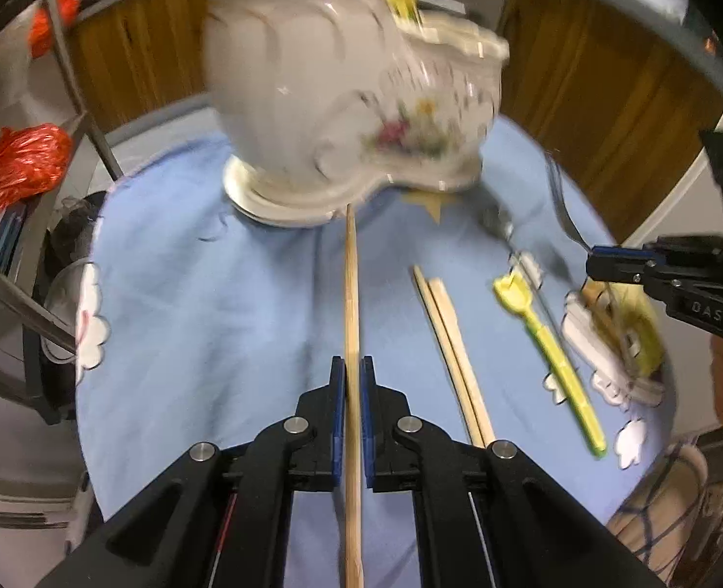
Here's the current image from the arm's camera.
[request] How far is it from the point at (566, 384) over to the point at (302, 487), in cm? No need to be exact. Digits only.
[reply] 16
[request] Given the yellow plastic fork @ (548, 345) and the point at (215, 474), return the one farther from the camera.
[reply] yellow plastic fork @ (548, 345)
[request] How far from the camera would you say the point at (112, 366) is, in cm? No need to be exact. Digits only.
[reply] 12
[request] Tell me the distance from the viewpoint to the metal spoon @ (499, 223). Give it in cm. No need to be exact. Digits only.
[reply] 20
[request] Depth estimate for the single wooden chopstick @ (351, 292), please. Give it in cm. No need to be exact. Digits only.
[reply] 15
[request] Which is closer to the camera if you compare the white floral ceramic holder @ (333, 101) and the blue cartoon-print cloth @ (206, 292)?
[reply] white floral ceramic holder
